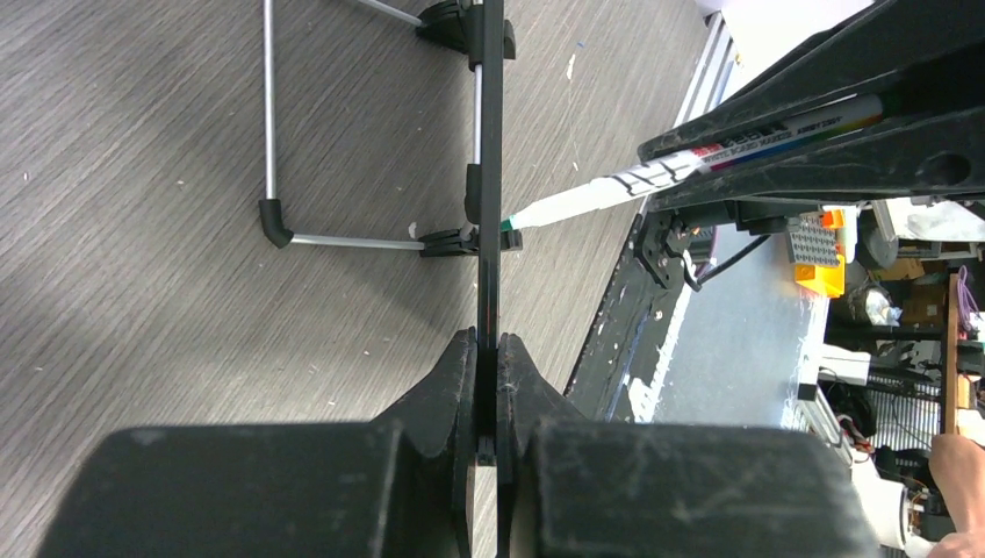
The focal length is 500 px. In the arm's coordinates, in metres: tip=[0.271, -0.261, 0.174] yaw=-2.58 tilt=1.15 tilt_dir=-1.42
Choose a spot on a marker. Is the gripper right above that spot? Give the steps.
Marker: pixel (819, 124)
Where the gripper would land: (289, 342)
Offset right in the image ≈ 0.067 m
Offset up in the image ≈ 0.064 m
Image right, in the arm's axes = (cos(yaw), sin(yaw)) = (cos(-2.58), sin(-2.58)) = (-0.846, -0.533)
Image up, in the arm's axes = (-sin(yaw), cos(yaw)) = (0.533, -0.846)
Move = offset right · image right + offset up · image up = 0.067 · (-0.846, -0.533) + 0.064 · (0.533, -0.846) = (-0.023, -0.090) m
Goal = tip + move = (0.271, -0.261) + (-0.023, -0.090) = (0.248, -0.351) m
Length of the move = √((-0.023)² + (-0.090)²) = 0.093 m
Lined up (within 0.02 m)? 0.093 ≥ 0.02, so no
